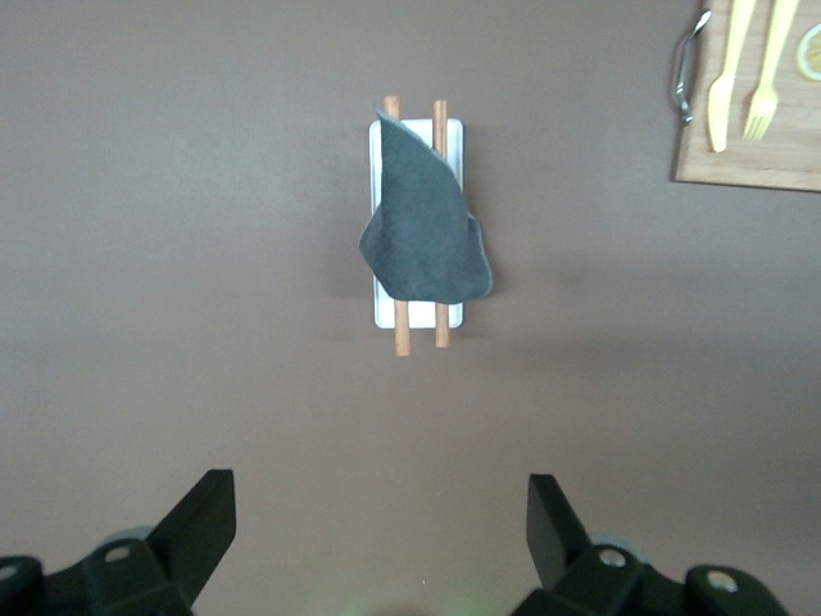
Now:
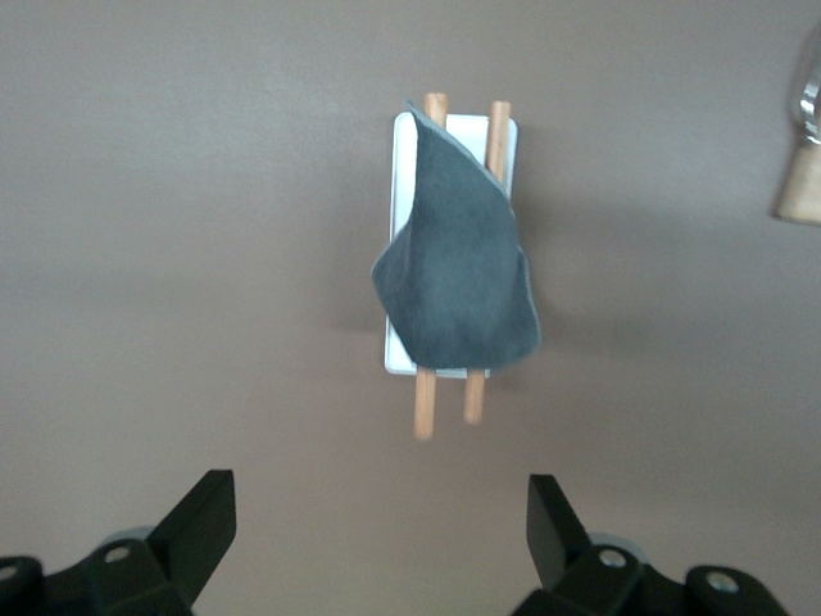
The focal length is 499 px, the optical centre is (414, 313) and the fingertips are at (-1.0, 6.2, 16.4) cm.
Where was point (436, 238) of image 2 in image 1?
[399, 198]
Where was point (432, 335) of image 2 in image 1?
[402, 271]
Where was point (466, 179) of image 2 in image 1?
[417, 155]
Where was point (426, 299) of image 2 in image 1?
[395, 243]
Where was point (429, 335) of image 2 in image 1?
[399, 271]
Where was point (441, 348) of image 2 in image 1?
[410, 281]
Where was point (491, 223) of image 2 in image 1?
[441, 188]
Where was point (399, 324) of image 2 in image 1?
[378, 268]
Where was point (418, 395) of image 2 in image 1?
[396, 321]
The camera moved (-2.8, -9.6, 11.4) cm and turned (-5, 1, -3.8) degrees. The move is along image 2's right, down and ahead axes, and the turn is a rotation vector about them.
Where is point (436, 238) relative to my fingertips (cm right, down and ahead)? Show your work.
Same point in image 1: (399, 198)
Lens distortion: small
With the camera's turn undone = (399, 198) rotated by (5, -1, 3.8) degrees = (399, 150)
Parallax in y = 150 − 238 = -88 px
Pixels from centre = 150 − 313 = -163 px
Depth = (focal length × move down − pixels from centre × move ahead) / parallax = (499 × (-9.6) − (-163) × 11.4) / (-88) = (-4790.4 − (-1858.2)) / (-88) = -2932.2 / (-88) = 33.3 cm
Right of the camera = (x − centre x) × depth / focal length = (436 − 414) × 33.3 / 499 = 1.5 cm
Down from the camera = (y − centre y) × depth / focal length = (238 − 313) × 33.3 / 499 = -5.0 cm
From the fingertips = (right, down, depth) − fingertips = (1.5, -5.0, 33.3) − (-1.0, 6.2, 16.4) = (2.5, -11.2, 16.9) cm
If I closed now, would that point be between the fingertips? no
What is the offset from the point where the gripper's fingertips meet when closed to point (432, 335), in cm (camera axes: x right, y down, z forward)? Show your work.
Same point in image 1: (402, 271)
Lens distortion: small
With the camera's turn undone = (402, 271) rotated by (5, -1, 3.8) degrees = (397, 226)
Parallax in y = 226 − 335 = -109 px
Pixels from centre = 226 − 313 = -87 px
Depth = (focal length × move down − pixels from centre × move ahead) / parallax = (499 × (-9.6) − (-87) × 11.4) / (-109) = (-4790.4 − (-991.8)) / (-109) = -3798.6 / (-109) = 34.8 cm
Right of the camera = (x − centre x) × depth / focal length = (432 − 414) × 34.8 / 499 = 1.3 cm
Down from the camera = (y − centre y) × depth / focal length = (335 − 313) × 34.8 / 499 = 1.5 cm
From the fingertips = (right, down, depth) − fingertips = (1.3, 1.5, 34.8) − (-1.0, 6.2, 16.4) = (2.3, -4.7, 18.4) cm
If I closed now, would that point be between the fingertips? no
